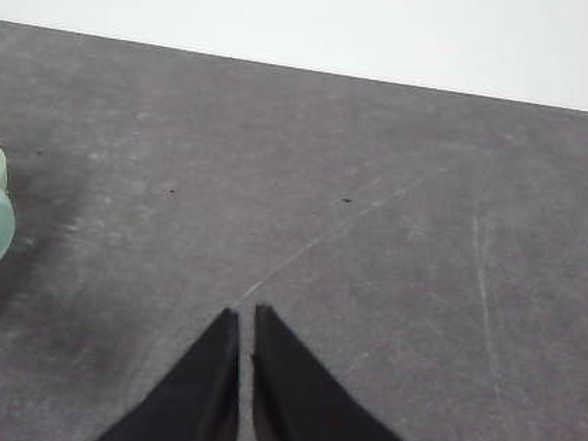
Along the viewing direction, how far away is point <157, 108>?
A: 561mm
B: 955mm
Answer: A
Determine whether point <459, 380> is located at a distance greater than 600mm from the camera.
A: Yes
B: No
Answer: B
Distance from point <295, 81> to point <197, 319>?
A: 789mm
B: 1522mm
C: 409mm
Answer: C
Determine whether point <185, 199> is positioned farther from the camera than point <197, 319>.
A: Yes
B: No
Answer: A
